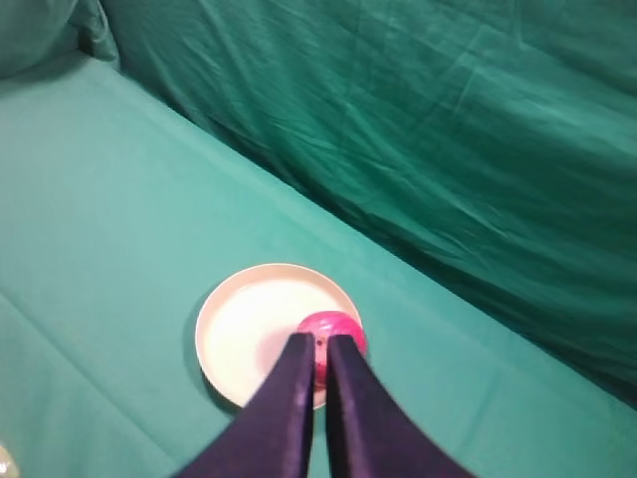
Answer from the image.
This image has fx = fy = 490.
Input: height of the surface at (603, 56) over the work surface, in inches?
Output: 12.6
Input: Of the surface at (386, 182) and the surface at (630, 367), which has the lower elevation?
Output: surface at (630, 367)
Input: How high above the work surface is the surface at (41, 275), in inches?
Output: 0.0
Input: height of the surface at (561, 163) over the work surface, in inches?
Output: 8.5
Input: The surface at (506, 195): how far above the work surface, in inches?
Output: 5.8
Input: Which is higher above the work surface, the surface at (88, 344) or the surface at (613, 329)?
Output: surface at (613, 329)
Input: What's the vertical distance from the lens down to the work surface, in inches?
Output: 20.0
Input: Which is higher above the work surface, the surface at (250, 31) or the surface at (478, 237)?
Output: surface at (250, 31)
